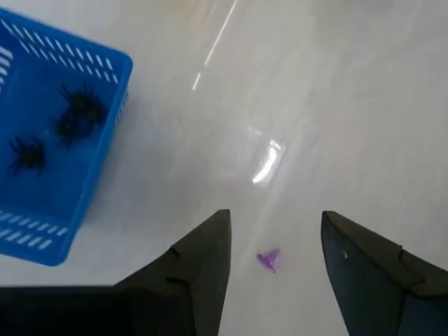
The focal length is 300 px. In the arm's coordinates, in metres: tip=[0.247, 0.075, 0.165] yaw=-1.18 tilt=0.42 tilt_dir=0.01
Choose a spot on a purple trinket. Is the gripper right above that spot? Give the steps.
Purple trinket: pixel (269, 259)
Going straight down, the gripper lands at: (231, 199)
Offset right in the picture ≈ 0.036 m
Offset up in the picture ≈ -0.058 m
Picture right, in the arm's axes = (cos(yaw), sin(yaw)) = (cos(-1.18), sin(-1.18)) = (0.381, -0.925)
Picture up, in the arm's axes = (-sin(yaw), cos(yaw)) = (0.925, 0.381)
Move = offset right × picture right + offset up × picture up = 0.036 × (0.381, -0.925) + (-0.058) × (0.925, 0.381) = (-0.040, -0.055) m
Goal = tip + move = (0.247, 0.075) + (-0.040, -0.055) = (0.207, 0.020) m
Length of the move = √((-0.040)² + (-0.055)²) = 0.068 m
Lined up (within 0.02 m)? 0.068 ≥ 0.02, so no
